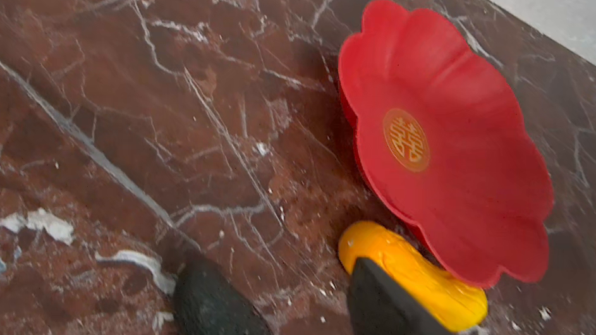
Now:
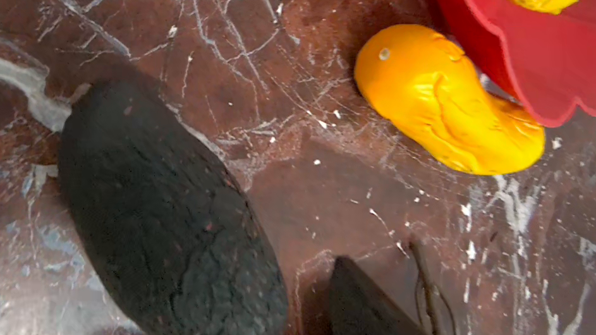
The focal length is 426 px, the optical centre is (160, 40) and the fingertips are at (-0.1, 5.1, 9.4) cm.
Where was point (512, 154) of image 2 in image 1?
[460, 311]
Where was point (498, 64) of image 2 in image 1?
[425, 245]
